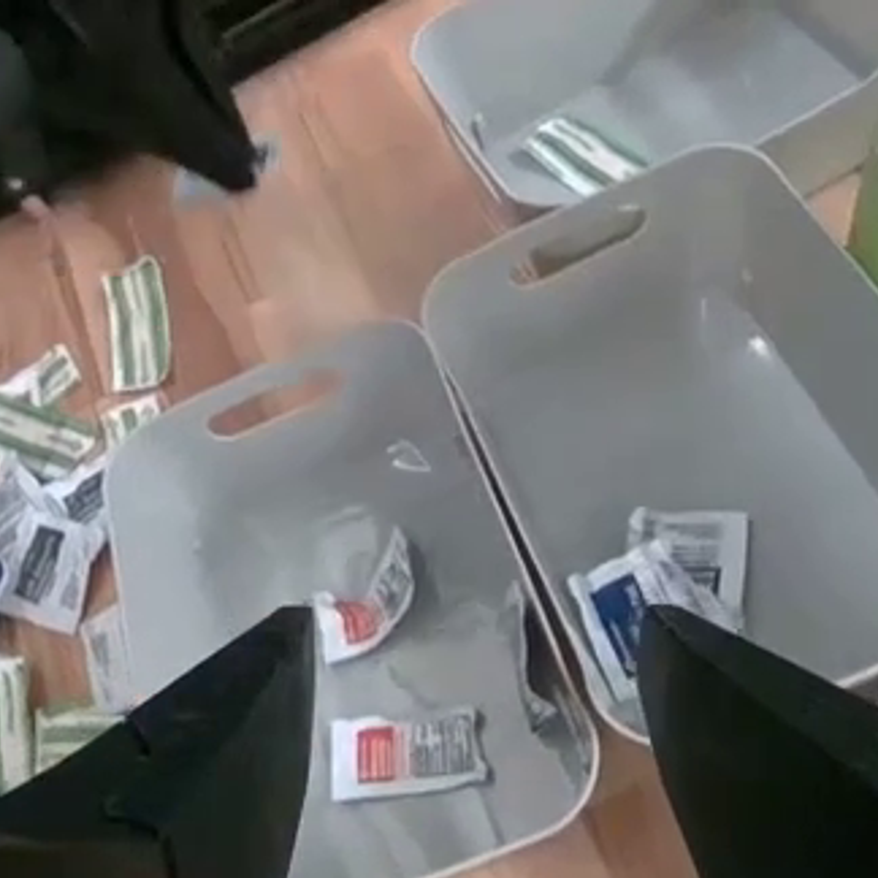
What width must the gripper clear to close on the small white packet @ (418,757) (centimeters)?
2.6 centimeters

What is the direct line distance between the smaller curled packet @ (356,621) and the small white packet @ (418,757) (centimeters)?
6.2 centimeters

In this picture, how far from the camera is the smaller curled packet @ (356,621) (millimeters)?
366 millimeters

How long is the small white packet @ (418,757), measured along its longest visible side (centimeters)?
5.9 centimeters

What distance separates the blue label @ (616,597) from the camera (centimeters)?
32.7 centimeters

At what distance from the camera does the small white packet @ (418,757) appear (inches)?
13.2 inches

